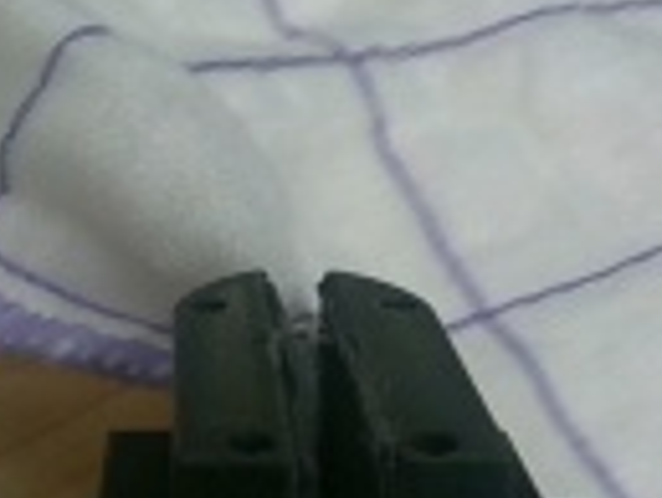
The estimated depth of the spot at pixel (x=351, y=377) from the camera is 4 in.
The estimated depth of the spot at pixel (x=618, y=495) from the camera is 6 in.
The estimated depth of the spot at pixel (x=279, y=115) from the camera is 7 in.
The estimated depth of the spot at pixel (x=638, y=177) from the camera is 7 in.
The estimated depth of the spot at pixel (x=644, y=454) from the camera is 6 in.
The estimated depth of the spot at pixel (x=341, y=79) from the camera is 7 in.
